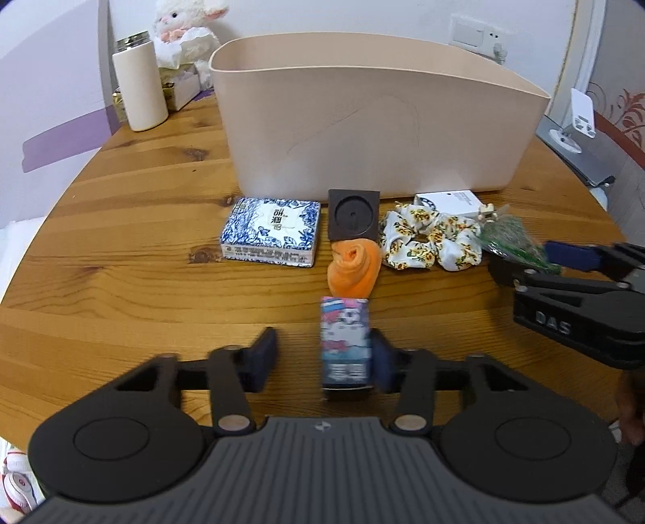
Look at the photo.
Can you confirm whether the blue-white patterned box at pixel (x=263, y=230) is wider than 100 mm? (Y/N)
N
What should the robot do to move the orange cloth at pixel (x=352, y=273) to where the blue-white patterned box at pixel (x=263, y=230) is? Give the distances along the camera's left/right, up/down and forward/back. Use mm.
Left 53 mm, up 26 mm, forward 37 mm
